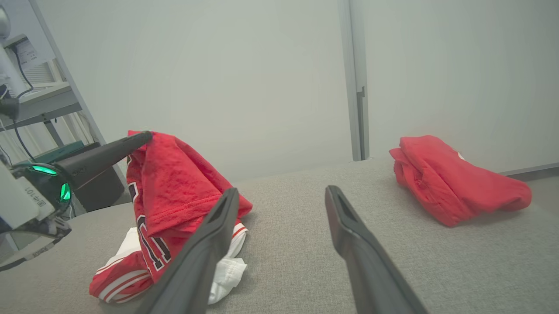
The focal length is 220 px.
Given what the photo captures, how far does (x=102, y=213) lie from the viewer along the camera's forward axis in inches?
22.10

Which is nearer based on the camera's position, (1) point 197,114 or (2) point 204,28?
(2) point 204,28

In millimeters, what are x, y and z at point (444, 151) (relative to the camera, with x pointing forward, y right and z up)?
(324, 253, 36)

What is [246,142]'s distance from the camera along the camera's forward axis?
2.685 ft

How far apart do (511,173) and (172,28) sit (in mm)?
1332

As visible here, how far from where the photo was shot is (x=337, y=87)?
0.724 m

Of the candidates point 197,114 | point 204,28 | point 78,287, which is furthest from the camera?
point 197,114

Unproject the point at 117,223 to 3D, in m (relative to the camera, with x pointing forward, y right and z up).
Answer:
(0.472, -0.357, -0.107)

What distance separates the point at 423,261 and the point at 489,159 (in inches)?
33.94

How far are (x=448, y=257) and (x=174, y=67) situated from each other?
857mm

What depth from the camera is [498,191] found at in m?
0.262

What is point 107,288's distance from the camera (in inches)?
10.22

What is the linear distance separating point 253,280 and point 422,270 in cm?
18.9

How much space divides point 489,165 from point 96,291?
1.180 meters

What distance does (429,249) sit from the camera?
0.249 m

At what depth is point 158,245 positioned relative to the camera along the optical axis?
22.7cm

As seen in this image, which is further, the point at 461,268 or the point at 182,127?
the point at 182,127

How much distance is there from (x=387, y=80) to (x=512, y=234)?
60.3 cm

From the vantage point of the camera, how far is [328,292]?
22.9 centimetres

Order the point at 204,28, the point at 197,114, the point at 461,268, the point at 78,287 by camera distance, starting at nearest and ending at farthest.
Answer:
the point at 461,268, the point at 78,287, the point at 204,28, the point at 197,114

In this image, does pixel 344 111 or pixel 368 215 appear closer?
pixel 368 215

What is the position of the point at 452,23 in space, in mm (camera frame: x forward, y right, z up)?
(619, 521, 456)

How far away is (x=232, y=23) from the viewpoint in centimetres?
65.9
